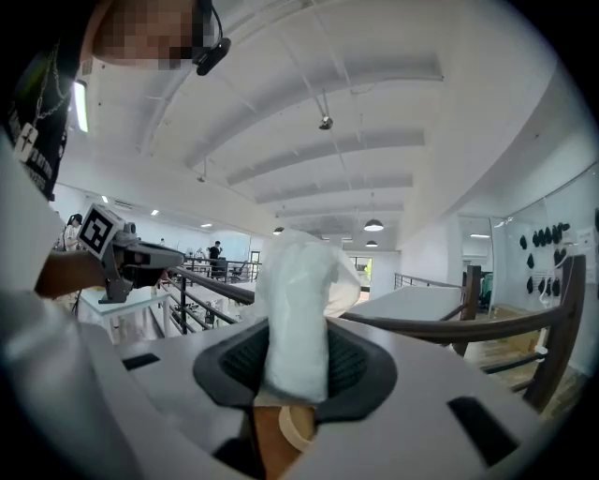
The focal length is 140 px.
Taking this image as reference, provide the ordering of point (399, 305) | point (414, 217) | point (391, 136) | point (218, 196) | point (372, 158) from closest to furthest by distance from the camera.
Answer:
point (399, 305) → point (391, 136) → point (372, 158) → point (414, 217) → point (218, 196)

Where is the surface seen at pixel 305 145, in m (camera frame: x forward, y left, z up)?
(2.821, -0.129, 2.168)

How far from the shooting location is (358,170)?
3.34m

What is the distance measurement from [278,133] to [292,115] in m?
0.55

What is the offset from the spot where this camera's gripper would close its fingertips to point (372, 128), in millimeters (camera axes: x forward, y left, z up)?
(2001, -1387, 2222)

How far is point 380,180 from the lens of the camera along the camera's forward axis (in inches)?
140.84

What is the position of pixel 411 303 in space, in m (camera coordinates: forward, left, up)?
(1.355, -1.329, -0.726)

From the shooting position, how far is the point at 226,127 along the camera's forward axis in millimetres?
2182

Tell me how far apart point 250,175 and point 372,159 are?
331.2 cm

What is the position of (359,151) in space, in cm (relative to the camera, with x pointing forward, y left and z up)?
(265.9, -131.6, 199.3)

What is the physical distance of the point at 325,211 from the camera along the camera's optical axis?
567.4 cm

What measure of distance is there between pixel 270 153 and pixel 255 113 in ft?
3.83

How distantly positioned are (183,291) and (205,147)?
3.29 m

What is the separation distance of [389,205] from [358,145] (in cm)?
300.3

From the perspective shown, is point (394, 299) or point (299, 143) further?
point (299, 143)

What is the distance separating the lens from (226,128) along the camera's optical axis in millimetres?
2207

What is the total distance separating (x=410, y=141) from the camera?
2041 millimetres

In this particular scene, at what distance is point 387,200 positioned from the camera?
172.62 inches

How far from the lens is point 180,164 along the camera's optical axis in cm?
298.6

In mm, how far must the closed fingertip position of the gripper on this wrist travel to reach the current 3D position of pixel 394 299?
1885

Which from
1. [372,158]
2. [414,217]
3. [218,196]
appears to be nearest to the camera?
[372,158]

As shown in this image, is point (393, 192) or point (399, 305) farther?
point (393, 192)

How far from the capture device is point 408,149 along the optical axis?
2277 millimetres

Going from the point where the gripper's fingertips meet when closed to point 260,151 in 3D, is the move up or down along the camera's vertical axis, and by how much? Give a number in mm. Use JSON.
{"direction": "up", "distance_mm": 2242}

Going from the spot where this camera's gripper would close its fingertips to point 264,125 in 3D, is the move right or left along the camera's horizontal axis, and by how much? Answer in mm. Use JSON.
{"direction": "left", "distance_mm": 677}

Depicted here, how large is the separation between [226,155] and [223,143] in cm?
72.6
